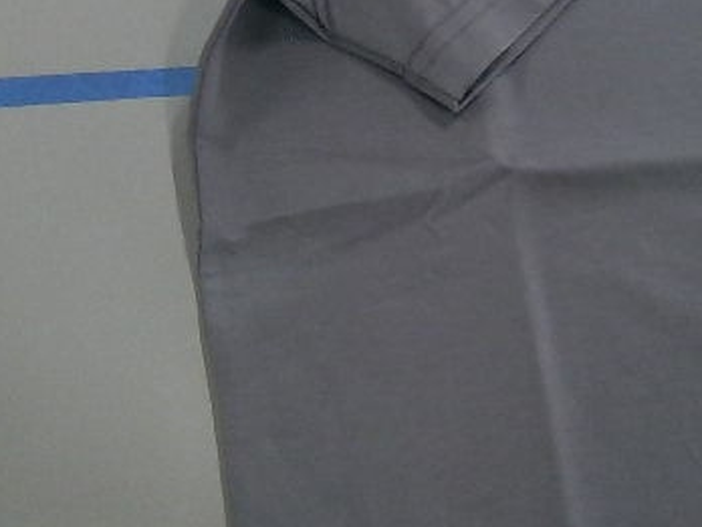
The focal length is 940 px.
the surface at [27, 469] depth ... 28 centimetres
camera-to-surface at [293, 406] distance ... 29 centimetres
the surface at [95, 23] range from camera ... 32 centimetres
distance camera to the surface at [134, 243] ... 30 centimetres
